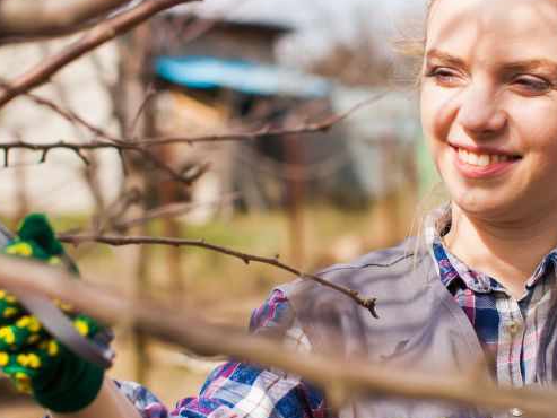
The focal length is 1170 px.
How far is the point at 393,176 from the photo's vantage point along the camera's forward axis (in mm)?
13642

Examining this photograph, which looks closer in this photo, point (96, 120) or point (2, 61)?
point (2, 61)

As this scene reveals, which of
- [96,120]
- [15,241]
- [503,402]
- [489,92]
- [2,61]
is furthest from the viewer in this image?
[96,120]

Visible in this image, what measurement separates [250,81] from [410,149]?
248 inches

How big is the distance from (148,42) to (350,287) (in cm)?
353

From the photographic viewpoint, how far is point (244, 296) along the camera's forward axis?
989 cm

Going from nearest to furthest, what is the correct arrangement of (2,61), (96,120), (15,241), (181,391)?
(15,241) → (181,391) → (2,61) → (96,120)

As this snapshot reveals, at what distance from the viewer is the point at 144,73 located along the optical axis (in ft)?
17.0

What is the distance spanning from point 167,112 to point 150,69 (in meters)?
0.57

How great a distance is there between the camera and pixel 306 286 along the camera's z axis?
1.61 metres

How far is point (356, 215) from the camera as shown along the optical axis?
16.8 m

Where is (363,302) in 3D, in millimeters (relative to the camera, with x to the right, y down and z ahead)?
(111, 122, 1536)

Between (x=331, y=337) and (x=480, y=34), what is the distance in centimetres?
90

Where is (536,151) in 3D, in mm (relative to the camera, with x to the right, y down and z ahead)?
(367, -82, 1659)

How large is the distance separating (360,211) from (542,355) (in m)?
16.1

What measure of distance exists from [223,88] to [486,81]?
17.1m

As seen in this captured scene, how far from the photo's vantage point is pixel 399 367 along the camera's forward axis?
71 cm

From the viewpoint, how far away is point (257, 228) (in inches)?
601

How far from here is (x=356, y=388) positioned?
2.26ft

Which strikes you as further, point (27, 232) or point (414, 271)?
point (414, 271)

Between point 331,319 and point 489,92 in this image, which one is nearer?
point 331,319

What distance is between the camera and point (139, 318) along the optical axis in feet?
2.26

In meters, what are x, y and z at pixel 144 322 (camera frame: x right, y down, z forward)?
(-0.08, 0.07, 0.69)
